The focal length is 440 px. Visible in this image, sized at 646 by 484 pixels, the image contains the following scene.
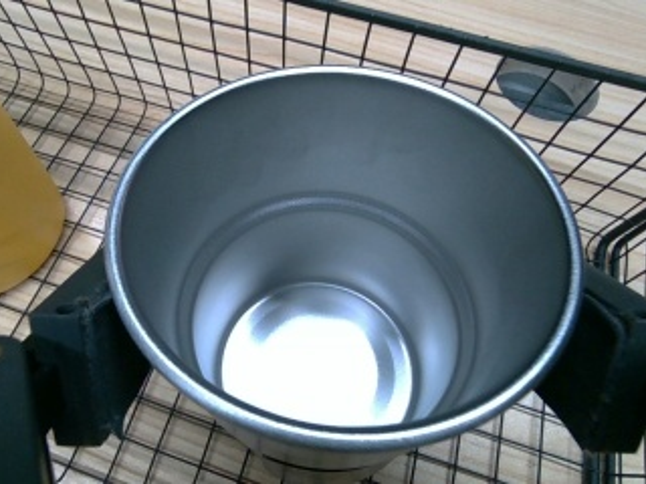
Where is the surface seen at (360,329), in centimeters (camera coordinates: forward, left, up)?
(12.8, -1.0, -2.5)

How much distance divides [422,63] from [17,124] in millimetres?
194

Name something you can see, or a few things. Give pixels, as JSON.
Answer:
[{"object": "steel cup", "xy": [338, 251]}]

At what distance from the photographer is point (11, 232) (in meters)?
0.134

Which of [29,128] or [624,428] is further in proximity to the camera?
[29,128]

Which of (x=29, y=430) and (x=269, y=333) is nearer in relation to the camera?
(x=29, y=430)

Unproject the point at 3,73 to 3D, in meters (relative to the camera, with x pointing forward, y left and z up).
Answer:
(0.197, 0.153, 0.081)

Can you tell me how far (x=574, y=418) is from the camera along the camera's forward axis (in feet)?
0.246

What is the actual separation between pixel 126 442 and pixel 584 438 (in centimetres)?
12.9

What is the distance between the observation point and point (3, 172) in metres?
0.123

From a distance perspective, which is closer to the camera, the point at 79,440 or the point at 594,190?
the point at 79,440

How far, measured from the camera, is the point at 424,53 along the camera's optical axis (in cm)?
22.6

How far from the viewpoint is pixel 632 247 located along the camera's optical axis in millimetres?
181

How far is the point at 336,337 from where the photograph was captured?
12.7 cm

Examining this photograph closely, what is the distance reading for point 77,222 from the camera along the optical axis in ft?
0.547

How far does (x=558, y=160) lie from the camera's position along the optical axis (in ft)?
0.668

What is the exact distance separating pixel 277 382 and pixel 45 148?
149 mm

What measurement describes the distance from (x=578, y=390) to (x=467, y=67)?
18.9 cm
